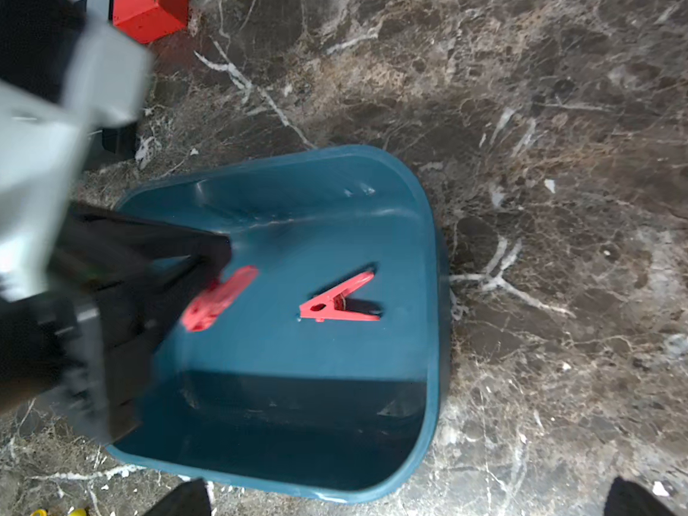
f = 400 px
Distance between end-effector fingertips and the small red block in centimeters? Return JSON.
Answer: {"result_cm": 41.3}
